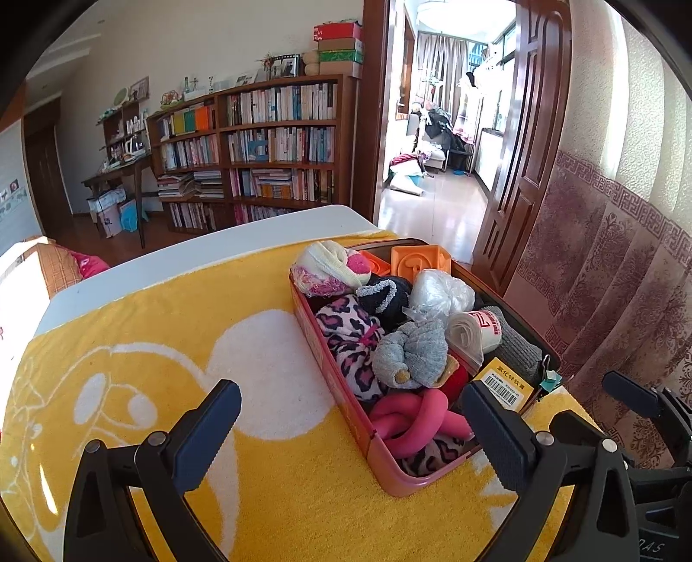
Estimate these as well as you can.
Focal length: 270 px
Q: Where in the image can you see the yellow towel?
A: <182, 345>
Q: How far from the camera would you say the spot at pixel <172, 305> is in cm? Just the number.
A: 30.9
Q: What's the range from the camera to the spot at pixel <264, 298> in cm? Just the number.
A: 32.3
